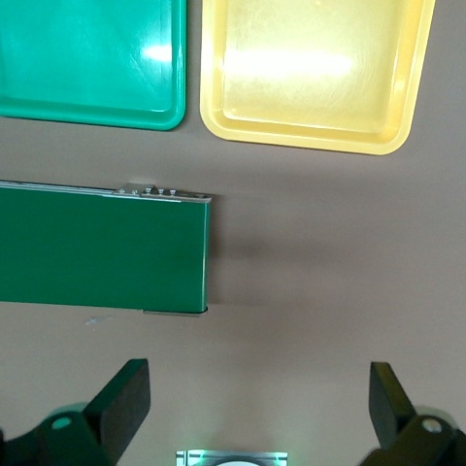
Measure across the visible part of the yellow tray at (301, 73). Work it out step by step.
True size ≈ 26.4 cm
Edge pixels: (201, 77), (419, 77)
Size in pixels = 419 - 201 = 218 px
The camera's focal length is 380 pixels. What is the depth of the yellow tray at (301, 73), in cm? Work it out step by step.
Distance from the camera = focal length * true size / size in pixels = 380 * 26.4 / 218 = 46.0 cm
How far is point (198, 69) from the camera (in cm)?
46.5
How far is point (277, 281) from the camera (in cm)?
56.2
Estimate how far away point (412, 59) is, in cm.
45.3
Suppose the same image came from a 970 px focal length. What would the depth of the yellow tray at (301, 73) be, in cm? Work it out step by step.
Distance from the camera = focal length * true size / size in pixels = 970 * 26.4 / 218 = 117.5 cm
